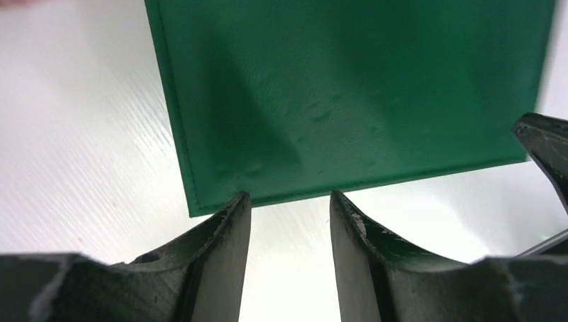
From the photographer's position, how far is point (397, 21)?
0.527 ft

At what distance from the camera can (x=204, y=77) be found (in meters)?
0.15

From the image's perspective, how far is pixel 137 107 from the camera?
0.771 ft

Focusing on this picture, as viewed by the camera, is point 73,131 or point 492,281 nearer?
point 492,281

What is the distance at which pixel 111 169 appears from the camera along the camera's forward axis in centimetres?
24.6

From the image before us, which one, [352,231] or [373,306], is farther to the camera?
[352,231]

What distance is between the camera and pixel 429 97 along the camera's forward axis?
0.17 m

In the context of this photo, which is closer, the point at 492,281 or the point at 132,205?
the point at 492,281

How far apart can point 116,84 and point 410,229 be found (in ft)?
0.98

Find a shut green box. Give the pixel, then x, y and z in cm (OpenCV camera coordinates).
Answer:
(343,80), at (3.2, -4.3, 16.4)

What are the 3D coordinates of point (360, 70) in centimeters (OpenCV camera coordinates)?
(4.2, -4.9, 16.4)

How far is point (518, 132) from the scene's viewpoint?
13.2 cm

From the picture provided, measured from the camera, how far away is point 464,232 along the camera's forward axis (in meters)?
0.33

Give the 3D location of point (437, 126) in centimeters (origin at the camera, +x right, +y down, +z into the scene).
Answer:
(9.3, -2.1, 18.1)

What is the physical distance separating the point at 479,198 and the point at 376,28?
253 mm

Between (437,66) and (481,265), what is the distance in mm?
165

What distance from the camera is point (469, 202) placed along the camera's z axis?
0.32 meters
